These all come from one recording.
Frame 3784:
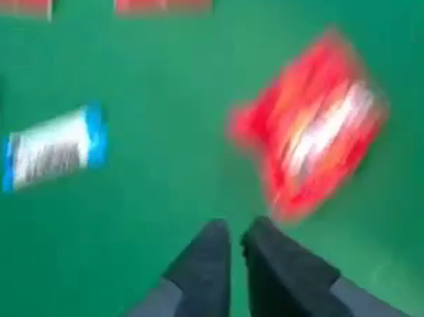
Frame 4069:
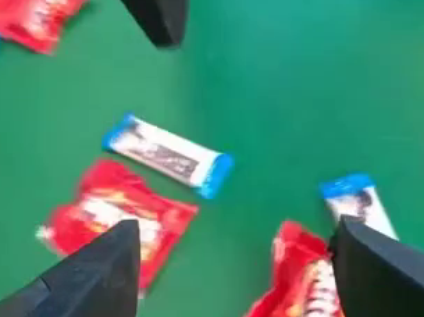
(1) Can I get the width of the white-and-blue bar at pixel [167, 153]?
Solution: 1.2in.
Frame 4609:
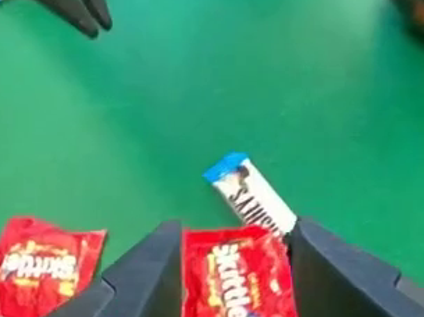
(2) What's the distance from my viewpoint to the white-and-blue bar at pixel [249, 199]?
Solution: 11.7in.
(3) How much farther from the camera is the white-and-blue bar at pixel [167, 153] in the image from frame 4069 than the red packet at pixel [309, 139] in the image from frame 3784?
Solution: 3.2in.
